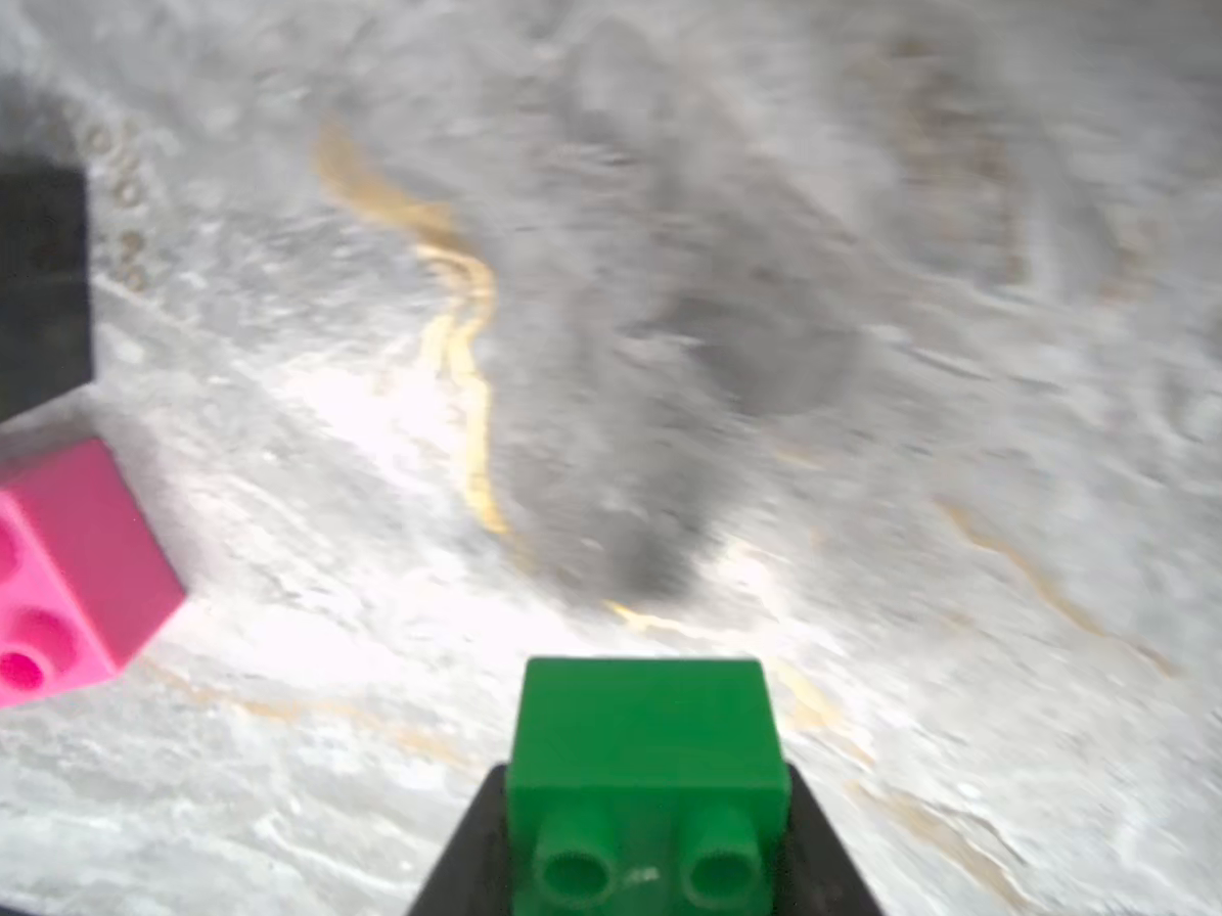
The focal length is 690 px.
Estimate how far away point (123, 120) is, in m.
0.099
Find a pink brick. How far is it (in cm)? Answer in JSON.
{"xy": [7, 583], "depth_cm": 10.2}
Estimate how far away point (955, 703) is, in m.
0.140
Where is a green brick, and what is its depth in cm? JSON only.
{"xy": [648, 770], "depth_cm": 7.7}
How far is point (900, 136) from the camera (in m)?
0.105
